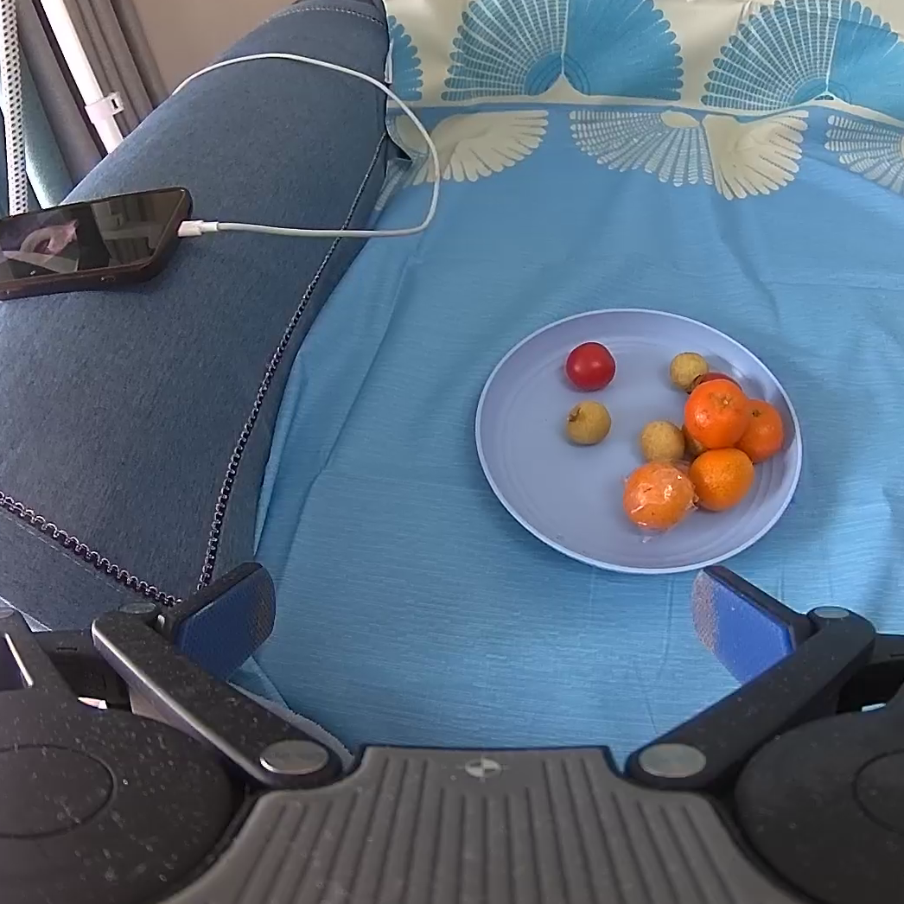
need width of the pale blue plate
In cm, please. 20 cm
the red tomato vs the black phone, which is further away the red tomato
